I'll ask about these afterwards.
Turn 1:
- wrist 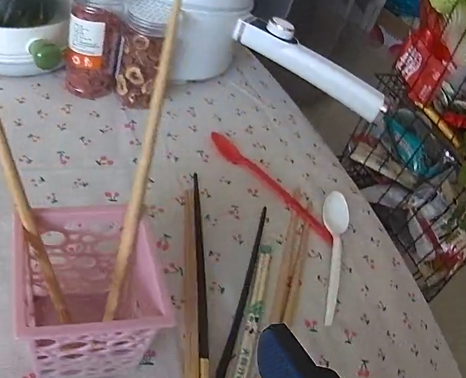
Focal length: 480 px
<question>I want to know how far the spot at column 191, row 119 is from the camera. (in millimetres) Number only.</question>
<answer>470</answer>
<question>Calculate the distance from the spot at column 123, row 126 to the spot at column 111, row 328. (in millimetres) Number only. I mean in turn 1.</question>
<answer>293</answer>
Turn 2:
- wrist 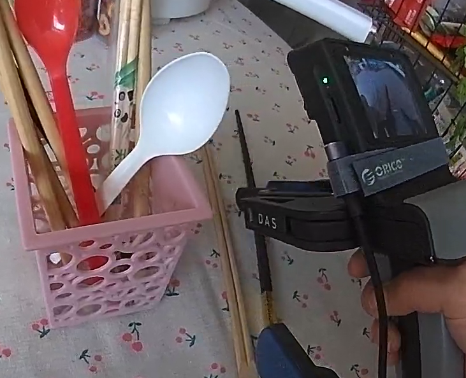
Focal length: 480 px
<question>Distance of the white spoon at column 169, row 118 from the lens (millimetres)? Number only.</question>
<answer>172</answer>
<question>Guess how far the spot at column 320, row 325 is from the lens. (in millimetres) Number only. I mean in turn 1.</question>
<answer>337</answer>
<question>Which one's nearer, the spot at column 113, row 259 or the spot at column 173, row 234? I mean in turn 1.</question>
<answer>spot at column 113, row 259</answer>
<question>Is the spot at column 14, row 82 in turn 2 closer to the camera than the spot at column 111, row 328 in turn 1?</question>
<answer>Yes</answer>
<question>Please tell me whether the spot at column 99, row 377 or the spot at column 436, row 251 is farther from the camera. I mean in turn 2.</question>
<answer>spot at column 99, row 377</answer>
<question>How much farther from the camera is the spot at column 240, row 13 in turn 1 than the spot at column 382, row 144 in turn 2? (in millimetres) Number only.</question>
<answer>278</answer>
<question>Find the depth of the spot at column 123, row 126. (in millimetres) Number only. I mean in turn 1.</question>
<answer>419</answer>
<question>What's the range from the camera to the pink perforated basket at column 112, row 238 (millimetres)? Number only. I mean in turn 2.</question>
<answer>151</answer>
